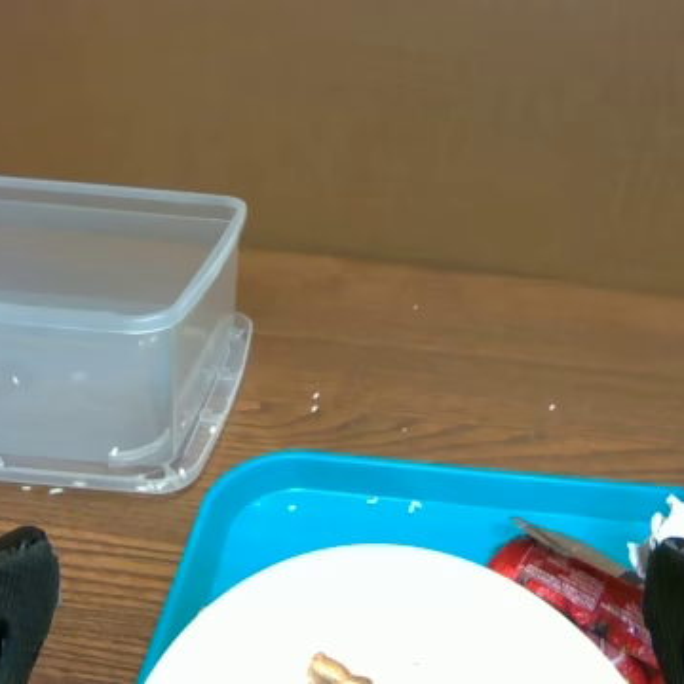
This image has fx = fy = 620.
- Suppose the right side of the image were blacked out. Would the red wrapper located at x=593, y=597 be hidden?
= yes
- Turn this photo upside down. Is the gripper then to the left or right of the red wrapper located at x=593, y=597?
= right
